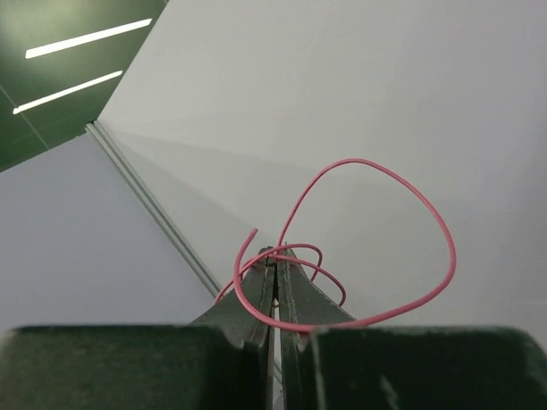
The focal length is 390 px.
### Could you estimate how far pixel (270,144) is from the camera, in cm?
71.5 cm

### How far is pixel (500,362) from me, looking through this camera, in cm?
3.1 cm

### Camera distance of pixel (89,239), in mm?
1011 mm

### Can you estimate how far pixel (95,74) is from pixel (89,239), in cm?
179.5 cm

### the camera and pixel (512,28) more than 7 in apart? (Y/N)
Y

